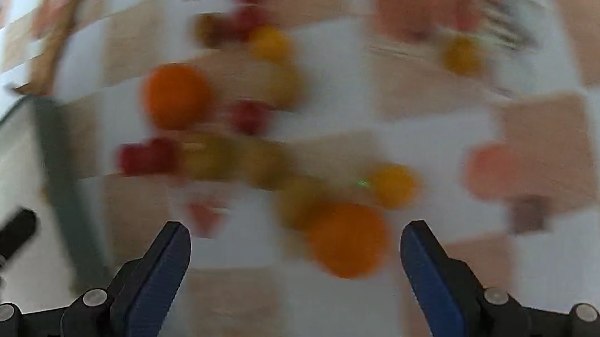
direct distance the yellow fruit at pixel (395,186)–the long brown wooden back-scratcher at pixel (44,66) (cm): 31.1
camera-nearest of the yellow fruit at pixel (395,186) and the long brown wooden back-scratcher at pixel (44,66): yellow fruit
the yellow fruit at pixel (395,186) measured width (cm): 2.1
